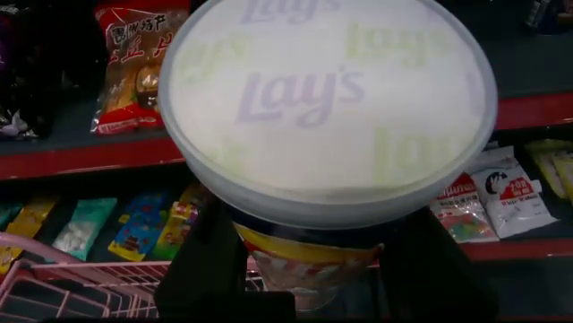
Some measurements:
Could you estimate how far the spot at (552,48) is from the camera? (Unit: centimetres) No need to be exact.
44

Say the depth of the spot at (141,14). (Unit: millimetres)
490

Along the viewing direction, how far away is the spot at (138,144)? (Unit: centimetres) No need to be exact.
44

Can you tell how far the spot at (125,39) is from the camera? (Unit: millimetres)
489

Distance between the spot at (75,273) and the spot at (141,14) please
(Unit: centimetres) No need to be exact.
50

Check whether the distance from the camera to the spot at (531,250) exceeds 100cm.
No

